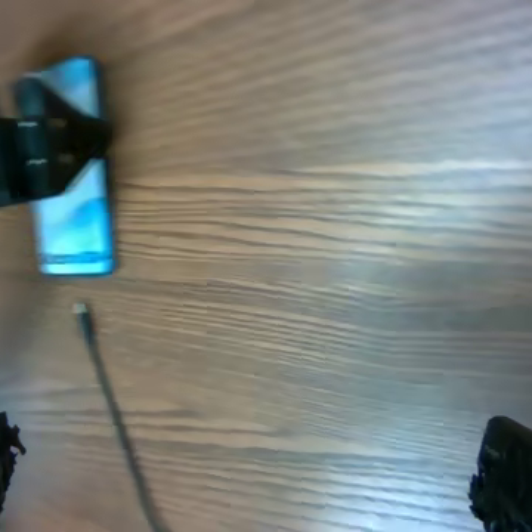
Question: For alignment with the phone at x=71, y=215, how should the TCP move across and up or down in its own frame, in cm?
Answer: left 13.3 and down 4.2

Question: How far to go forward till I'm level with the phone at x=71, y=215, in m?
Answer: 0.262

